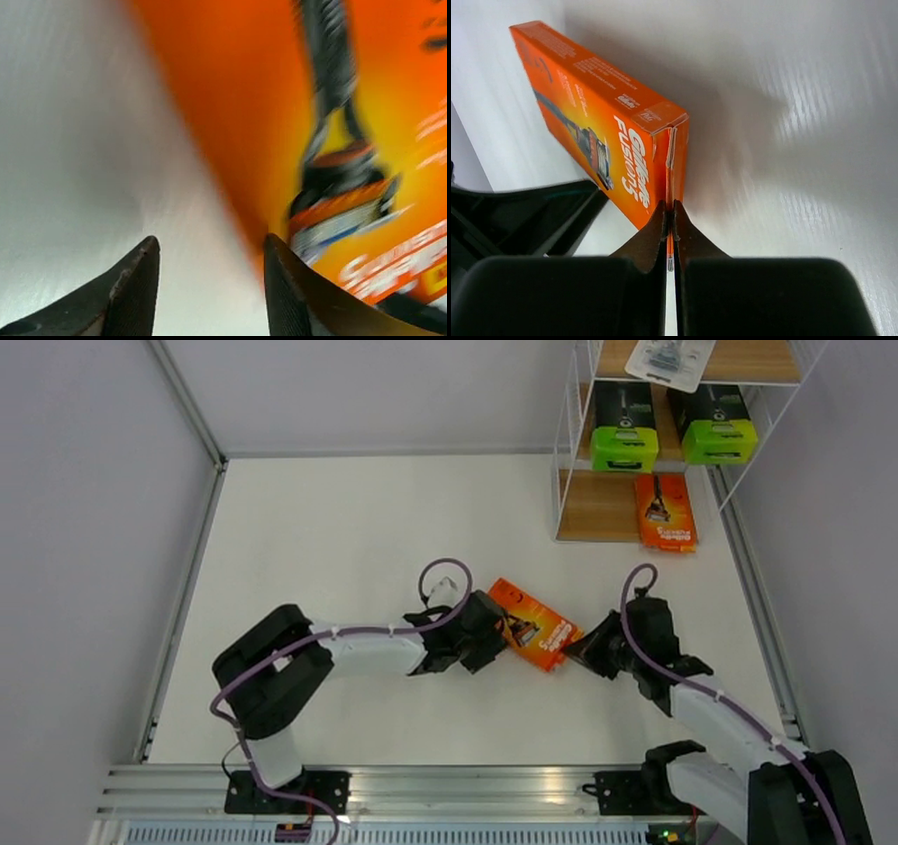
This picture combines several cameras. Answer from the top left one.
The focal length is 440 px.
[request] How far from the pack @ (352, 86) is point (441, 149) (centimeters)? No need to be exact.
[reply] ~5 centimeters
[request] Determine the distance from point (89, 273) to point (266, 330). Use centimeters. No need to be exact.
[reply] ~13 centimeters
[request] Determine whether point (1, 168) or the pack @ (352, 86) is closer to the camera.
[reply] point (1, 168)
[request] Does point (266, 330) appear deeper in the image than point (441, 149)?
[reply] yes
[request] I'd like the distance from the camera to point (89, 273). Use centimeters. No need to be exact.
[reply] ~15 centimeters
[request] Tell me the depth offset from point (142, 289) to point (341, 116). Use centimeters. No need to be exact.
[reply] ~3 centimeters
